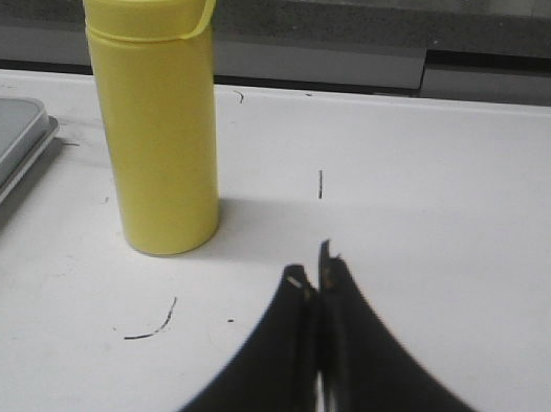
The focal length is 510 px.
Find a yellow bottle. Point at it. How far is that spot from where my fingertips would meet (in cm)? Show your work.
Where the fingertips would meet: at (320, 303), depth ≈ 11.7 cm
Yellow bottle: at (148, 8), depth ≈ 24.0 cm
Forward = object depth − fingertip depth = 24.0 − 11.7 = 12.3 cm
Right of the fingertips ≈ -7.7 cm
Down from the fingertips ≈ -10.3 cm
Total distance = √(forward² + right² + down²) = √(12.3² + (-7.7)² + (-10.3)²) = 17.8 cm
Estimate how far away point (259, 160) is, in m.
0.429
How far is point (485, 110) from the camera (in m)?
0.528
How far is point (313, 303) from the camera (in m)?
0.093
